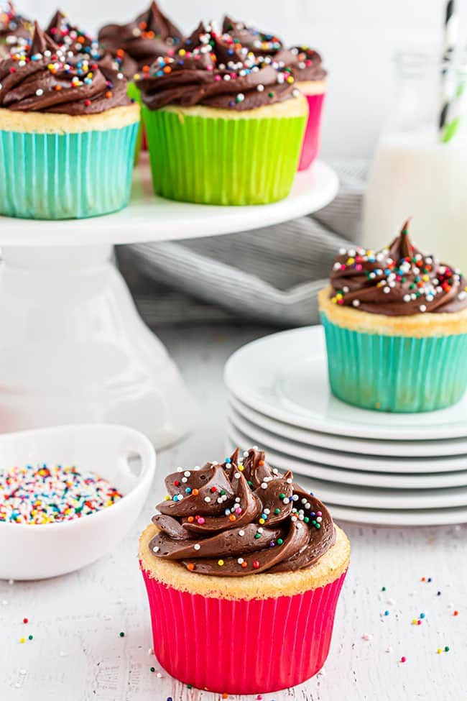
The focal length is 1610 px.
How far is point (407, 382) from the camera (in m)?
0.658
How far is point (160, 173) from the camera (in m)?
0.692
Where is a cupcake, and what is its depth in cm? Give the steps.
Pixel: (241, 578)
Edge pixels: (234, 453), (249, 692)
Apparent span = √((249 - 234)² + (692 - 453)²) = 239 px
Physical span ≈ 7.8 cm
Distance = focal length · physical span / apparent span = 1610 · 7.8 / 239 = 52.5 cm
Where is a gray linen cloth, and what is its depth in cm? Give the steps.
Pixel: (247, 266)
Edge pixels: (135, 300), (359, 229)
Apparent span = √((359 - 135)² + (300 - 229)²) = 235 px
Physical span ≈ 12.4 cm
Distance = focal length · physical span / apparent span = 1610 · 12.4 / 235 = 85.0 cm
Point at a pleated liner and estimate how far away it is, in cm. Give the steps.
Pixel: (241, 637)
Edge pixels: (154, 637), (330, 637)
Apparent span = 330 - 154 = 176 px
Physical span ≈ 5.8 cm
Distance = focal length · physical span / apparent span = 1610 · 5.8 / 176 = 53.1 cm
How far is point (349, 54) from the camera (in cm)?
96.2
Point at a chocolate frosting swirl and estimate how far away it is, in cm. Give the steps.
Pixel: (240, 520)
Edge pixels: (156, 515), (333, 526)
Apparent span = √((333 - 156)² + (526 - 515)²) = 177 px
Physical span ≈ 5.8 cm
Distance = focal length · physical span / apparent span = 1610 · 5.8 / 177 = 52.8 cm
